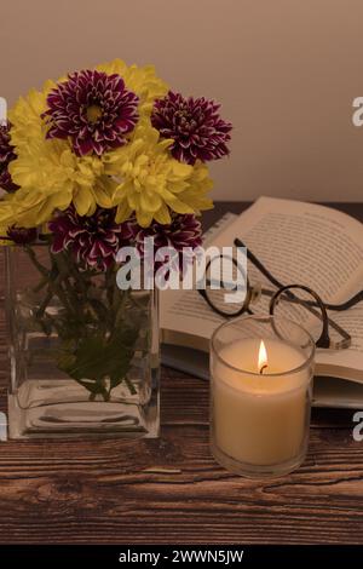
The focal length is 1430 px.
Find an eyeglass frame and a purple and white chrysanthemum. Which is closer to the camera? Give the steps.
Eyeglass frame: pixel (286, 289), depth: about 136.6 cm
Purple and white chrysanthemum: pixel (92, 111), depth: about 107.9 cm
Depths: 107.9 < 136.6
Closer to the camera: purple and white chrysanthemum
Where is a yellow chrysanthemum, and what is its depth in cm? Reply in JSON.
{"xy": [155, 180], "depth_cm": 107.2}
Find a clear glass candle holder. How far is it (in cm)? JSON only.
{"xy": [260, 395], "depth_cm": 117.3}
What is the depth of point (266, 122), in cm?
164.1
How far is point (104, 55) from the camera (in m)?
1.604
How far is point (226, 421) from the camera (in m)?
1.195
